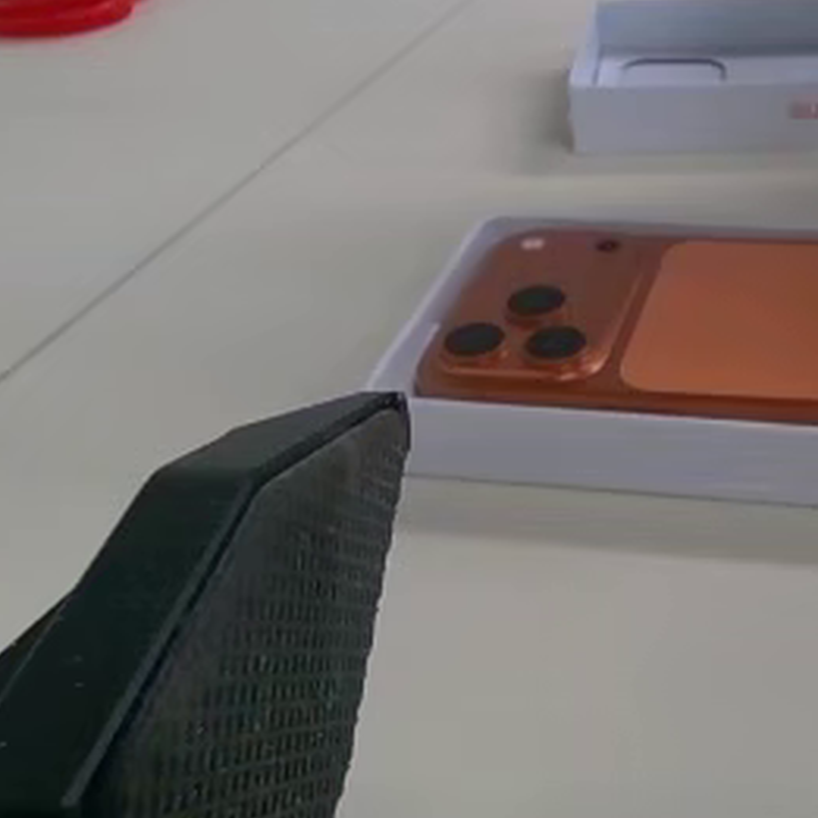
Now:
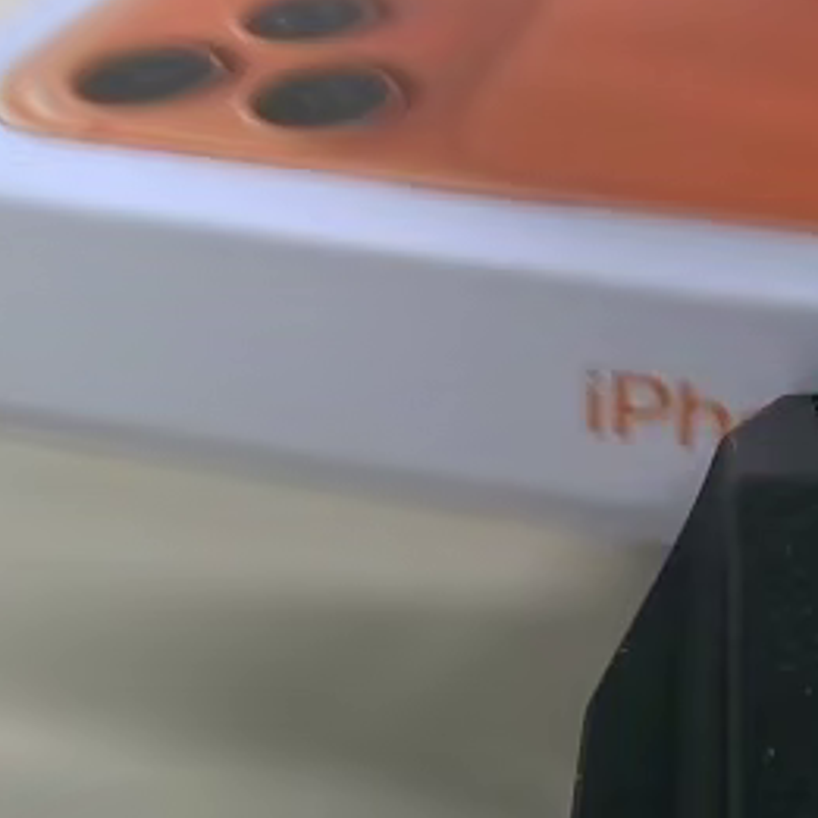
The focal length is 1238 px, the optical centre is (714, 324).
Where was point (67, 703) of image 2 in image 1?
[501, 516]
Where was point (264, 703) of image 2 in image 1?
[584, 509]
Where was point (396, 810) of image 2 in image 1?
[649, 536]
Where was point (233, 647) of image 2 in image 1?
[565, 492]
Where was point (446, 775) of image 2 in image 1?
[667, 524]
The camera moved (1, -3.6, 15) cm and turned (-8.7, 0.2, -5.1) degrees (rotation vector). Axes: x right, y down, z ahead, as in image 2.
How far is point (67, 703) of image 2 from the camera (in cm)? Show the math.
In image 1: (501, 516)
Lens distortion: too large to triangulate
Estimated depth ≈ 10.6 cm
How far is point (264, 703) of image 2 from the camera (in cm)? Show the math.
In image 1: (584, 509)
Lens distortion: small
With the camera's turn undone = (584, 509) rotated by (8.7, -0.2, 5.1) degrees = (574, 308)
Parallax in y = 308 − 703 = -395 px
Pixels from centre = 308 − 324 = -16 px
Depth = (focal length × move down − pixels from centre × move ahead) ÷ parallax = (1238 × (-3.6) − (-16) × 15) ÷ (-395) = (-4456.8 − (-240)) ÷ (-395) = -4216.8 ÷ (-395) = 10.7 cm
